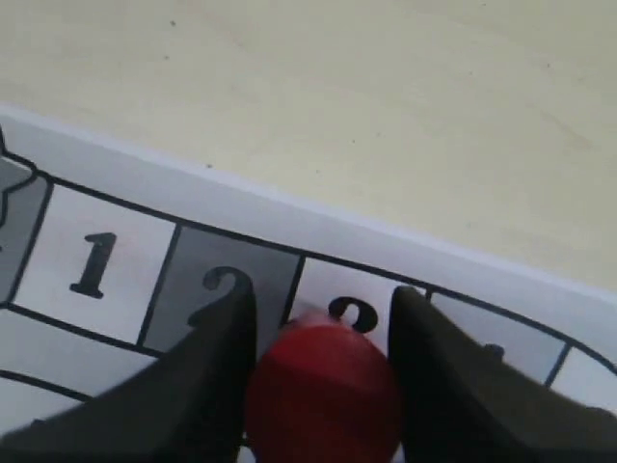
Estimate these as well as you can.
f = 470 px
### what is distance between the surface at (549,308) and the surface at (34,41)
No need to be exact.
8 in

### Estimate depth: the surface at (605,294). No need to be exact.
7 in

### please estimate depth for the surface at (549,308)
No need to be exact.
7 in

